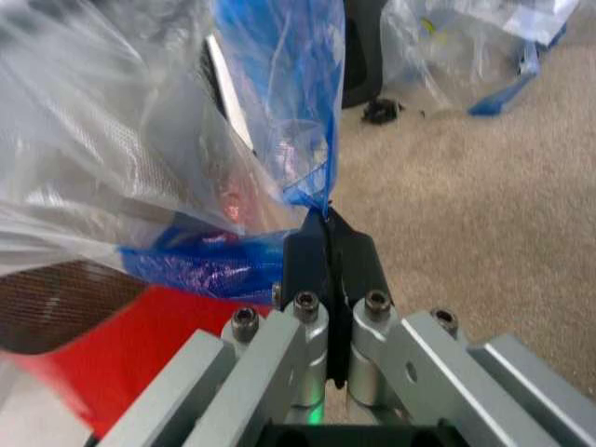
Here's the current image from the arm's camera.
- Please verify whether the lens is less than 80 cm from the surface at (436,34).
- Yes.
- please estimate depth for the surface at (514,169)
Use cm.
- About 45.0 cm from the camera.
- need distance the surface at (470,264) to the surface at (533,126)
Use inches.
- Around 9.0 in.
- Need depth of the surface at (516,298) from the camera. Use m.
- Approximately 0.351 m.
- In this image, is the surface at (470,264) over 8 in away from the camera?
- Yes.
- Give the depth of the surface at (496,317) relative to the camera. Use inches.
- I'd say 13.8 in.
